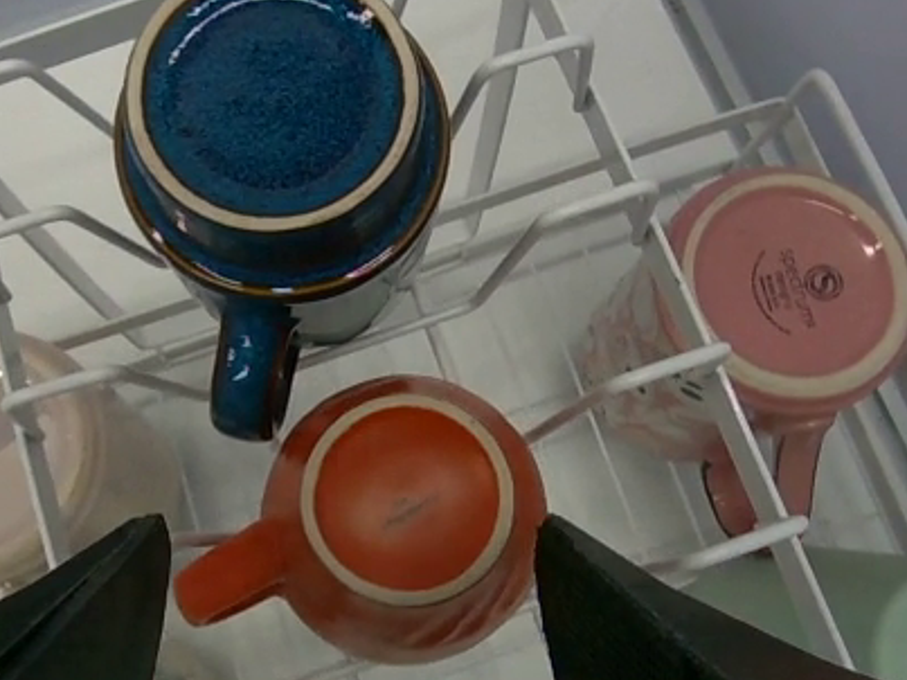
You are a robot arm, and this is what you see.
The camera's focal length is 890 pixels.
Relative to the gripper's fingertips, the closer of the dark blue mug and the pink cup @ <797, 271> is the dark blue mug.
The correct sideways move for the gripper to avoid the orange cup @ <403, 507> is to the left.
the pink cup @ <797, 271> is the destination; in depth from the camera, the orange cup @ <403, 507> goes farther
